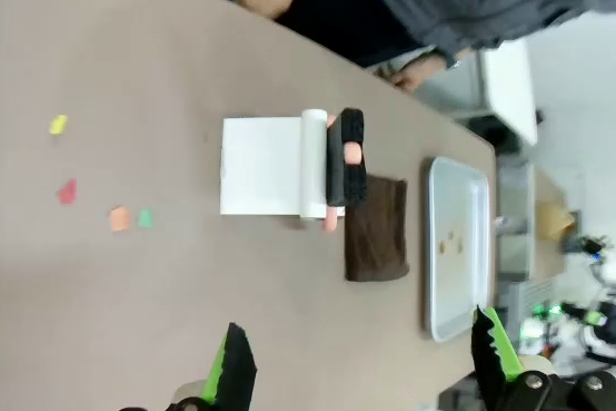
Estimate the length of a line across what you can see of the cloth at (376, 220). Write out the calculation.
Physical span ~ 15.8 cm
Opposite edges: (376, 176), (376, 281)
Apparent span = 281 - 176 = 105 px
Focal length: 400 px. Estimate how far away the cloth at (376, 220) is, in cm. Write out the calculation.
Depth = focal length * physical span / apparent span = 400 * 15.8 / 105 = 60.2 cm
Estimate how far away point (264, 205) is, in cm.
40.1
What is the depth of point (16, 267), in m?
0.252
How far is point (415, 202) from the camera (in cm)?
71.0
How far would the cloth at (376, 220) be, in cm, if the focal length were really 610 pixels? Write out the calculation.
Depth = focal length * physical span / apparent span = 610 * 15.8 / 105 = 91.8 cm
